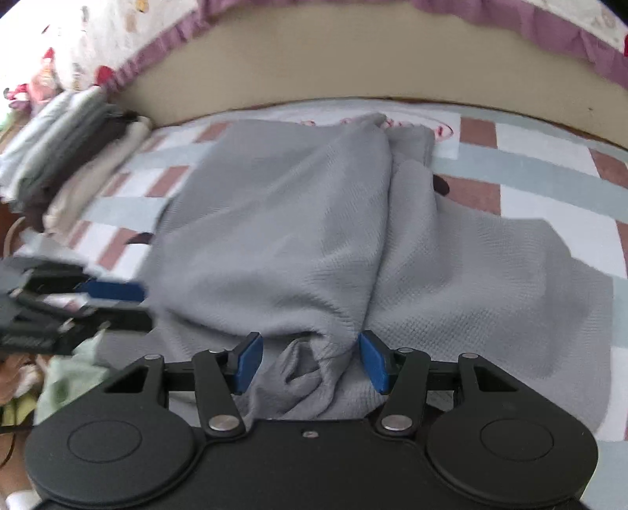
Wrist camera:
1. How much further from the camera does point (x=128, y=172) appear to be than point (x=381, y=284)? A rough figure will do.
34 centimetres
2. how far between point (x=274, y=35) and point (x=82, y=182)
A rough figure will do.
51 centimetres
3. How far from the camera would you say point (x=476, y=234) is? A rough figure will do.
20 centimetres
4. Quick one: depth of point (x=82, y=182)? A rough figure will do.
49 centimetres
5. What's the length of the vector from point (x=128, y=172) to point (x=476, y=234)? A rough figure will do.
65 centimetres
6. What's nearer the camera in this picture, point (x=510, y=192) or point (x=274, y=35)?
Point (x=510, y=192)
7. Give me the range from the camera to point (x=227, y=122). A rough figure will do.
48 centimetres
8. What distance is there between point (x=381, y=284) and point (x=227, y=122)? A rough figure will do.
45 centimetres
